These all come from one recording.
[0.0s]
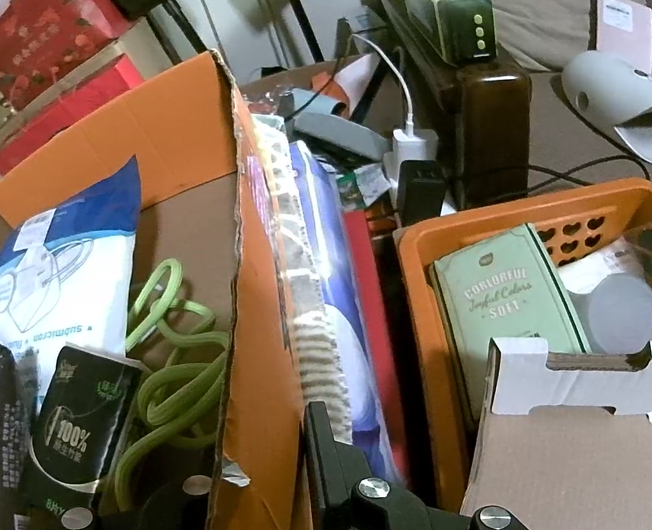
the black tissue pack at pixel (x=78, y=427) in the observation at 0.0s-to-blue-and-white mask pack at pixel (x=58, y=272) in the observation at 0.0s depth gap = 0.075 m
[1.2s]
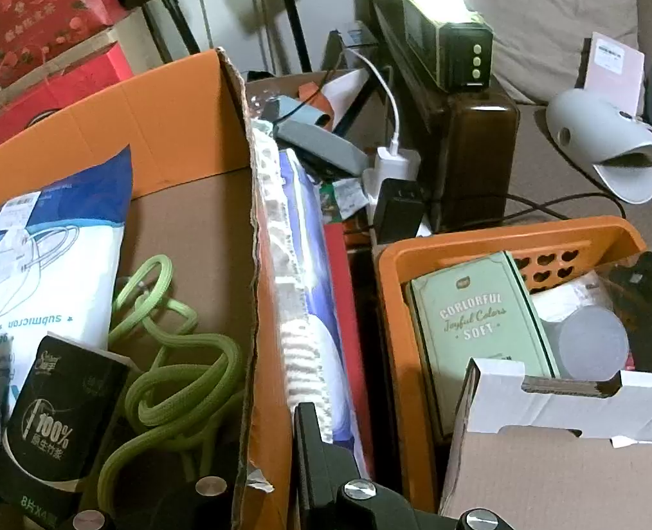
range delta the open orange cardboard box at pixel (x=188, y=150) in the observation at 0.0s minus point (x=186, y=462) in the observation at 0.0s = 0.134 m
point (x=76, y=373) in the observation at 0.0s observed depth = 0.133 m
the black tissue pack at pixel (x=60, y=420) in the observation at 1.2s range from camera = 0.112 m
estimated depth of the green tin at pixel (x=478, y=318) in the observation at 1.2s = 0.247 m
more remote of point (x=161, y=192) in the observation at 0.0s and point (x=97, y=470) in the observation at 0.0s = point (x=161, y=192) in the observation at 0.0s
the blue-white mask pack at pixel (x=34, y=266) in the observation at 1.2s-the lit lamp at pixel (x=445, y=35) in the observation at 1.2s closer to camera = the blue-white mask pack
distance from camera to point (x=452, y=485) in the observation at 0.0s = 0.179 m
